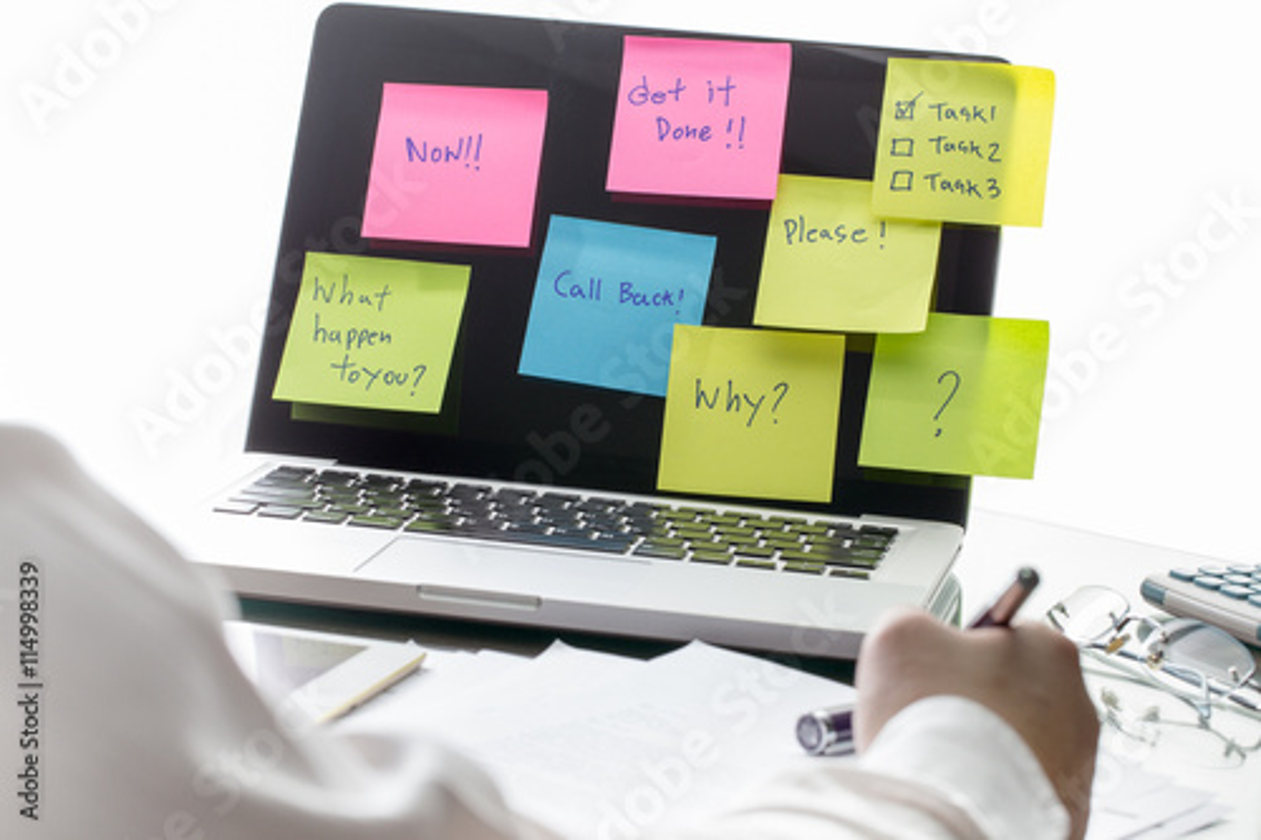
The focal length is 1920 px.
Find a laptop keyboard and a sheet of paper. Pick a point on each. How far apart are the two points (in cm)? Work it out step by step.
Laptop keyboard: pixel (563, 523), depth ≈ 78.2 cm
Sheet of paper: pixel (644, 740), depth ≈ 61.7 cm
Gap across the image ≈ 6.9 cm
Depth gap = 78.2 - 61.7 = 16.5 cm
Total distance = √(gap across the image² + depth gap²) = √(6.9² + 16.5²) = 17.9 cm
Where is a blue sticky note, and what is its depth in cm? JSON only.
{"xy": [614, 303], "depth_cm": 85.3}
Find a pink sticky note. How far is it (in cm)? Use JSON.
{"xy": [455, 165], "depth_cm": 88.1}
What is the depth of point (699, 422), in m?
0.83
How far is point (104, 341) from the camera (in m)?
1.03
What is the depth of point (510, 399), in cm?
86.5
